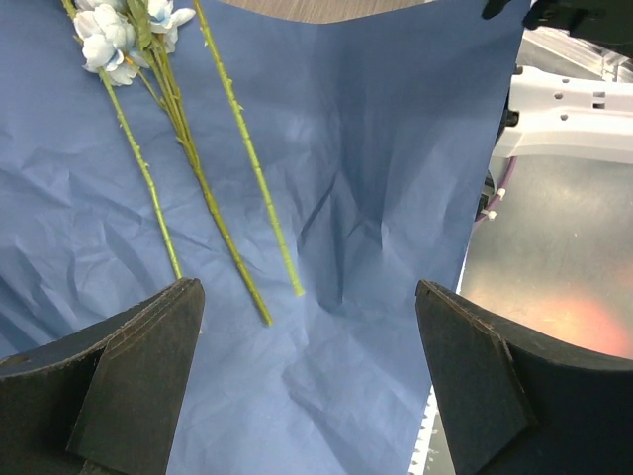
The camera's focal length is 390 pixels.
1. Checking: how far is the surface at (x=197, y=19) from my camera right now? Report lengths in centimetres. Answer in a sentence.
The surface at (x=197, y=19) sits about 41.5 cm away.
2. How long would a straight line from the surface at (x=58, y=188) to the surface at (x=489, y=440) be? Report lengths in centimetres. Tell me briefly.
Roughly 39.0 cm.
3. Can you tell how far the surface at (x=378, y=429) is from the camera? Report lengths in centimetres. Tell me briefly.
About 34.3 cm.
4. Give me the depth of the surface at (x=58, y=188). Report lengths in centimetres. Tell me briefly.
35.0 cm from the camera.
5. If I'm looking through this camera, how far away is the surface at (x=489, y=440)? Report lengths in centimetres. Tell me briefly.
8.9 cm from the camera.
6. distance camera the surface at (x=0, y=334)
Report lengths in centimetres. Tell me briefly.
27.7 cm or so.
7. Between the surface at (x=430, y=113) and the surface at (x=134, y=364), which is at greater depth? Answer in a sentence.
The surface at (x=430, y=113) is further away.
